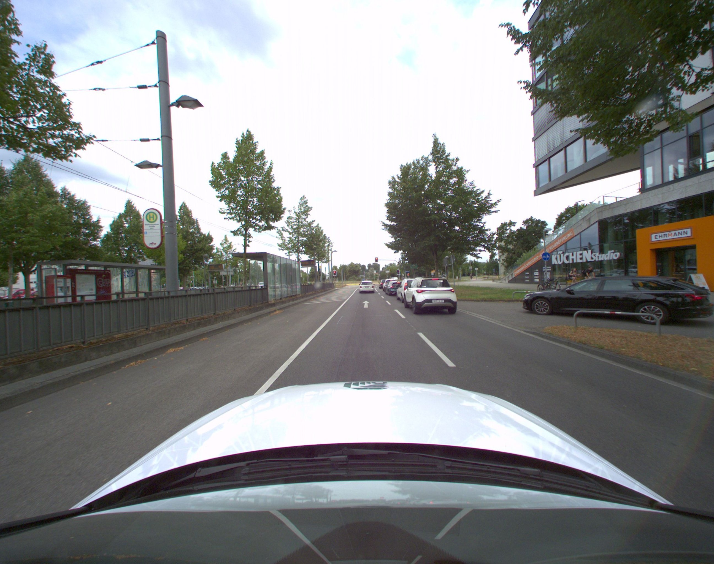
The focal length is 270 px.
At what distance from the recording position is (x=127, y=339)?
5686mm

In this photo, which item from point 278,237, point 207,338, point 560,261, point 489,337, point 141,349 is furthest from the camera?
point 560,261

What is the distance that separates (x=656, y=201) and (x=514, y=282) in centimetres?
1946

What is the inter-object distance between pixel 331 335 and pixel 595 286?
9.32 metres

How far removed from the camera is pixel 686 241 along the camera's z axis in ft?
50.6

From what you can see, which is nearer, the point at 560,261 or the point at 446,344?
the point at 446,344

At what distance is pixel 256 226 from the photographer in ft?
45.7

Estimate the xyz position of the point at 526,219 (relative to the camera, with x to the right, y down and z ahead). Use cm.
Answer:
(4506, -1633, 7300)

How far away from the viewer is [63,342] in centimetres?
463

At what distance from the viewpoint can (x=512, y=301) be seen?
621 inches

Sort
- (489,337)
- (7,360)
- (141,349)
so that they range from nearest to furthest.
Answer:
(7,360)
(141,349)
(489,337)

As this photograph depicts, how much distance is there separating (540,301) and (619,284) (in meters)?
2.44

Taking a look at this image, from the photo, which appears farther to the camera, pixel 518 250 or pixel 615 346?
pixel 518 250

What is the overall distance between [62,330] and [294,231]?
18.4m

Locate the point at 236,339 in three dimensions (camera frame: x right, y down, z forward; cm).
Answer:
(-333, 156, 710)

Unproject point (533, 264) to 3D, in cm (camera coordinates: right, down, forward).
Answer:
(2012, -182, 3124)

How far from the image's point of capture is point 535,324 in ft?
27.3

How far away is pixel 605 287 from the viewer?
355 inches

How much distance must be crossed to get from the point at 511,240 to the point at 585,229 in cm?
5698

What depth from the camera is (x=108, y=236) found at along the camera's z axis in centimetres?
3055

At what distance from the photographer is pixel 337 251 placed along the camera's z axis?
43.7m

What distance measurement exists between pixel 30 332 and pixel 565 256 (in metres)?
32.8

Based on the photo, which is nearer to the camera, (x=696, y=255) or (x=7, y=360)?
(x=7, y=360)
